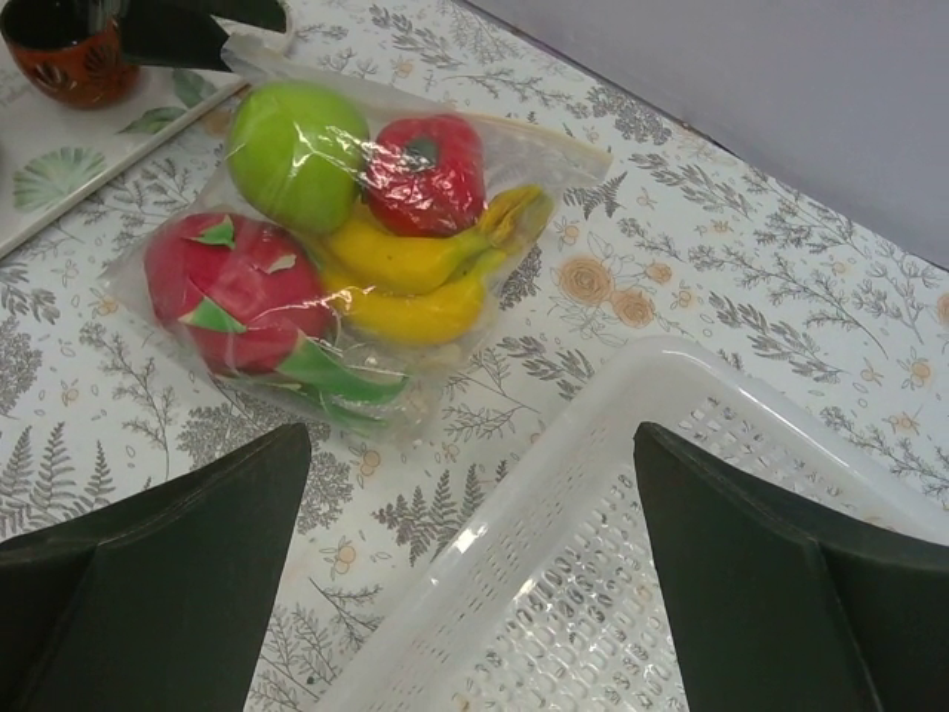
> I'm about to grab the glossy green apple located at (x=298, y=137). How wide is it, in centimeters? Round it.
My estimate is 7 centimeters.
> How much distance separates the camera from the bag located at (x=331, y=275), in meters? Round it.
0.35 meters from the camera.
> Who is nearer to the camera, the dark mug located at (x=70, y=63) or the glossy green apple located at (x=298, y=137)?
The glossy green apple is closer.
